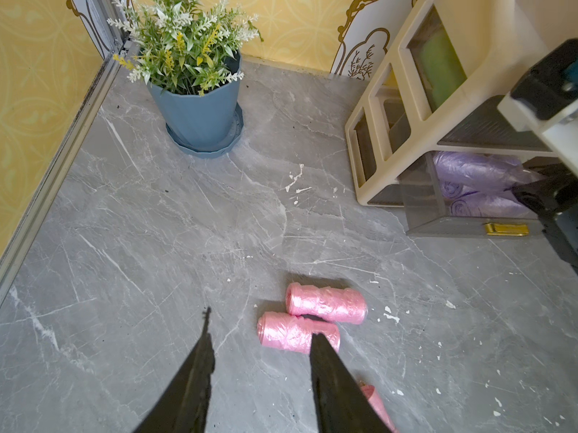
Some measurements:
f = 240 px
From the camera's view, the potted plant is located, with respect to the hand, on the left.
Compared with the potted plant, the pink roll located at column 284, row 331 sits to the right in the photo.
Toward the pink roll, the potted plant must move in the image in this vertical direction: down.
